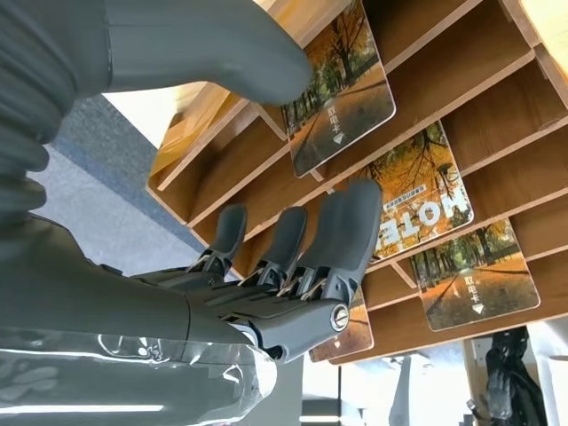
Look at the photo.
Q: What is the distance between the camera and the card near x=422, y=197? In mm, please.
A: approx. 139 mm
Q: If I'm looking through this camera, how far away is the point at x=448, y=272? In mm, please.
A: approx. 159 mm
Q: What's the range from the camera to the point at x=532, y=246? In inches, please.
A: approx. 5.5 in
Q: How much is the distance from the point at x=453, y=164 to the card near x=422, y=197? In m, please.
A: approx. 0.016 m
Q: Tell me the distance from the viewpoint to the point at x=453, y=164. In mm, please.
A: approx. 132 mm
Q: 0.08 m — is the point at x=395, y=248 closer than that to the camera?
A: no
